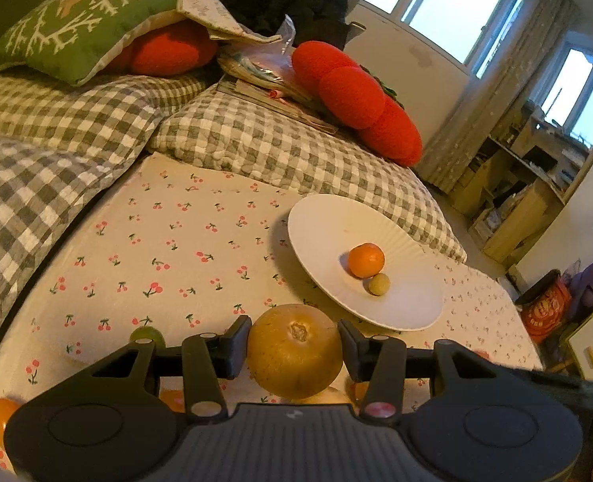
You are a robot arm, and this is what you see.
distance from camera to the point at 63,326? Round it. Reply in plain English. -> About 0.16 m from the camera.
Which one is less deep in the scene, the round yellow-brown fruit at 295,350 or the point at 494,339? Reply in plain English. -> Should be the round yellow-brown fruit at 295,350.
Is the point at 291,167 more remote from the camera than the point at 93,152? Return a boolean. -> true
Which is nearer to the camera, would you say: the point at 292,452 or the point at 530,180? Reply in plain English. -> Should be the point at 292,452.
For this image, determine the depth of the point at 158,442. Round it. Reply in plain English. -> It's roughly 0.04 m from the lens.
